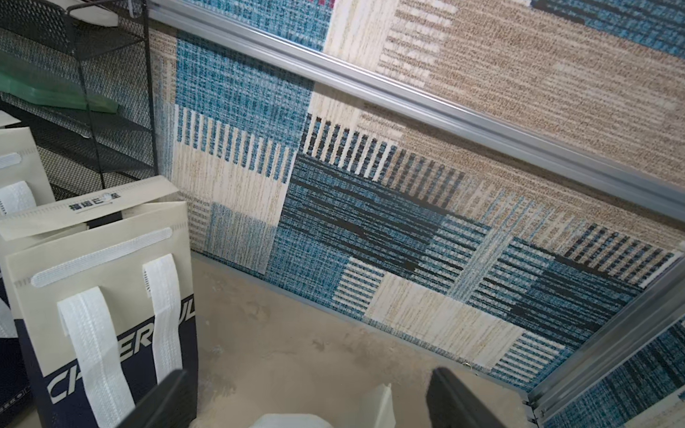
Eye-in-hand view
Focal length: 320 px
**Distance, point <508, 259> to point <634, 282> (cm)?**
17.1cm

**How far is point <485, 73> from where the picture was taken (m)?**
0.410m

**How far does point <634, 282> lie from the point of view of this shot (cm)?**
52.1cm

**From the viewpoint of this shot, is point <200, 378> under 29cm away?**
no

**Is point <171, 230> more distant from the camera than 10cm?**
yes

